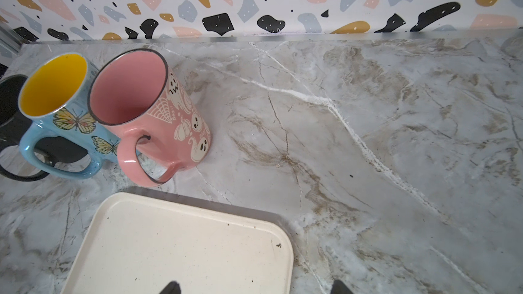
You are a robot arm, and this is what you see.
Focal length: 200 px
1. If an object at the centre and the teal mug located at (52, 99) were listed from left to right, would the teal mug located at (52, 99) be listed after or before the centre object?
before
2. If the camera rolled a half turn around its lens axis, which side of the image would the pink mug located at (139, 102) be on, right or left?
right
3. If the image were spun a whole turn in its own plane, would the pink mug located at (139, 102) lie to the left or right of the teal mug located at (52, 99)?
right
